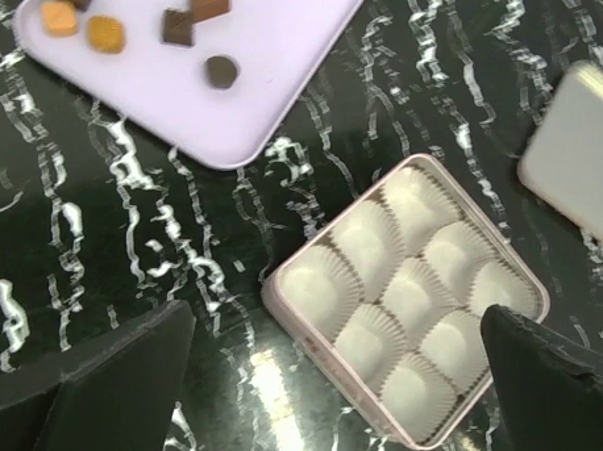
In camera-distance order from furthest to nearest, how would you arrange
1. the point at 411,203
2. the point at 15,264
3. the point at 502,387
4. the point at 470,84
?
the point at 470,84, the point at 411,203, the point at 15,264, the point at 502,387

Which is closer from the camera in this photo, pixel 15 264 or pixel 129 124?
pixel 15 264

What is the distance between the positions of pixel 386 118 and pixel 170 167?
0.210m

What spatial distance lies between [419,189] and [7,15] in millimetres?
374

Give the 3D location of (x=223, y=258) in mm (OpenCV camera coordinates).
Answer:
(-64, 28, 431)

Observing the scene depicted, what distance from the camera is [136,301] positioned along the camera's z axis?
407mm

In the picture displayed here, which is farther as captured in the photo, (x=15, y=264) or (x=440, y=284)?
(x=440, y=284)

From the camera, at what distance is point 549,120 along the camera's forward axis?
0.554 m

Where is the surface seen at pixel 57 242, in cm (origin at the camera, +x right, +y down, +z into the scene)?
(-18.5, 1.4, 40.6)

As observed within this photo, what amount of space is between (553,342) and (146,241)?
36.1 centimetres

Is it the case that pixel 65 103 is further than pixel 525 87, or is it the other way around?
pixel 525 87

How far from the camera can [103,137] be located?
436 mm

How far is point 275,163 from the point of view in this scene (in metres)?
0.465

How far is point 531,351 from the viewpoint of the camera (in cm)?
11.1

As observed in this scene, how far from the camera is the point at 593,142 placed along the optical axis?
0.560 m

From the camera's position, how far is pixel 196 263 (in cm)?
42.5

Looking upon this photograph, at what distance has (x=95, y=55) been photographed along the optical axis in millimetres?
450

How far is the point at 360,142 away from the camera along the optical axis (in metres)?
0.491

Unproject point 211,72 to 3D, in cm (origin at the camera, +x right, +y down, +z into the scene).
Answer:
(-7.7, -13.1, 45.5)

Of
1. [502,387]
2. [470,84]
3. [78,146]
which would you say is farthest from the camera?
[470,84]

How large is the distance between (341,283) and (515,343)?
0.298 m

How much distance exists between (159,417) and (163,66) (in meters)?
0.392

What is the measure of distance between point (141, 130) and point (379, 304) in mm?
246
